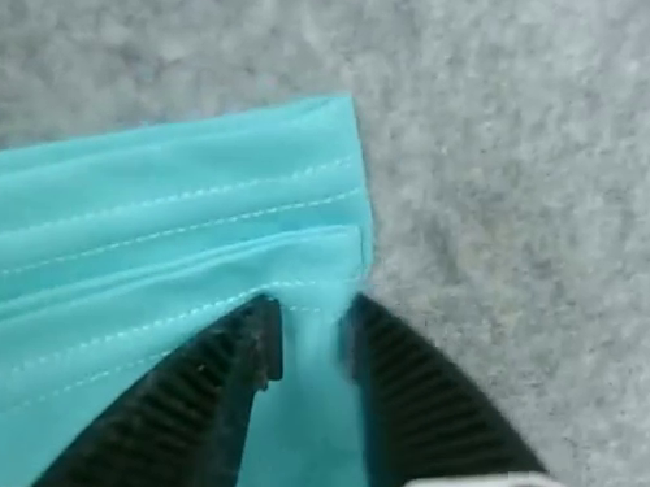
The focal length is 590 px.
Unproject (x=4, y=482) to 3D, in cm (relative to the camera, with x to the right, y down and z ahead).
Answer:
(-6.3, 4.7, 11.6)

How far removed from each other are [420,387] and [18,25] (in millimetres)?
89

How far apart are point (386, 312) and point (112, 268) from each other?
5.4 centimetres

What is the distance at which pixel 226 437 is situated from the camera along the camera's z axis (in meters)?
0.10

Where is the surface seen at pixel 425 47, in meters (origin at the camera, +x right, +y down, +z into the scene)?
(0.018, -0.036, 0.108)

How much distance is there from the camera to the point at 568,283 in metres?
0.14

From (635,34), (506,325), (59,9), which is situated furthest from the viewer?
(506,325)

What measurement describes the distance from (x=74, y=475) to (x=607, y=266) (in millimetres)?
116

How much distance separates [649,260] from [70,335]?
4.97 inches

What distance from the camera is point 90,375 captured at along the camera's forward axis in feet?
0.38

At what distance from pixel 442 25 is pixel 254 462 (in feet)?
0.32

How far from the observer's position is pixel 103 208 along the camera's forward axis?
0.10 m

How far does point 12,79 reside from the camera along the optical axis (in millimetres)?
96

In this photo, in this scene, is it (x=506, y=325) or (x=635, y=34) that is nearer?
(x=635, y=34)

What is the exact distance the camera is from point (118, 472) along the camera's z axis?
8.5 cm

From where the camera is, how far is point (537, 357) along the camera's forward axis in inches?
5.60

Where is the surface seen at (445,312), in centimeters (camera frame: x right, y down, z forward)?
(2.7, 1.5, 13.2)

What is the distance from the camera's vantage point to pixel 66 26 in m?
0.10

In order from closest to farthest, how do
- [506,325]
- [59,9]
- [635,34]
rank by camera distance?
[59,9]
[635,34]
[506,325]

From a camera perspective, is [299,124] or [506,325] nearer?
[299,124]

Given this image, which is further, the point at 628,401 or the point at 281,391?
the point at 628,401

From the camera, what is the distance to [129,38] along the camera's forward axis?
3.84 inches
